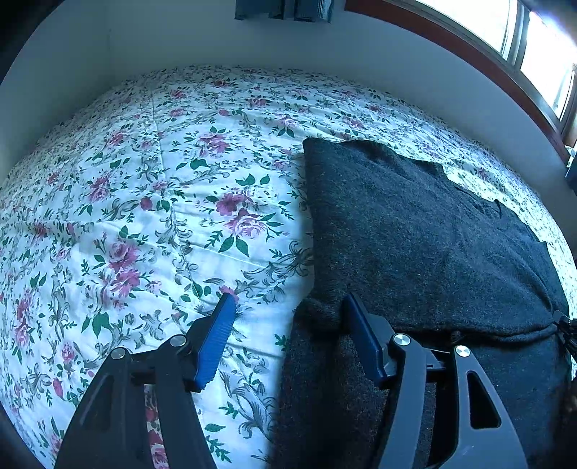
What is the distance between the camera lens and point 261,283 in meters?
0.127

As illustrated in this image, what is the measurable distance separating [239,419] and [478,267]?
198 millimetres

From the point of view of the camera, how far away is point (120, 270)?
11.2 centimetres

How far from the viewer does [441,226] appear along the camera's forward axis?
162 mm

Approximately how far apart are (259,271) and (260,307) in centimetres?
2.3

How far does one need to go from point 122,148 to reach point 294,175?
20.9cm

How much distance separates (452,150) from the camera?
1.094 feet

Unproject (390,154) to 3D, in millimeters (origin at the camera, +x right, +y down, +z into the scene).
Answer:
(113, -98, 218)

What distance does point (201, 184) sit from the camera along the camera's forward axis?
0.551ft

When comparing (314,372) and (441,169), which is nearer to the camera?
(314,372)

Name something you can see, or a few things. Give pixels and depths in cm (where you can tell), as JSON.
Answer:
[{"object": "wood-framed window", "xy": [498, 40]}, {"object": "pale wall", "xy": [180, 43]}, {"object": "floral bedspread", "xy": [144, 202], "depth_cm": 14.8}, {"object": "dark grey knitted garment", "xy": [415, 231], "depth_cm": 15.0}]

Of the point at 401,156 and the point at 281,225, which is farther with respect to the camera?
the point at 401,156

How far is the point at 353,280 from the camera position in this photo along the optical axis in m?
0.118

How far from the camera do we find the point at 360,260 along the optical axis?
0.127 meters

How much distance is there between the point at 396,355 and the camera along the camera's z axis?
0.067 metres

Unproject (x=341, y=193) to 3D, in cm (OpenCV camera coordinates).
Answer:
(3.9, -3.6, 16.1)

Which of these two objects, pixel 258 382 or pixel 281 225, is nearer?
pixel 258 382
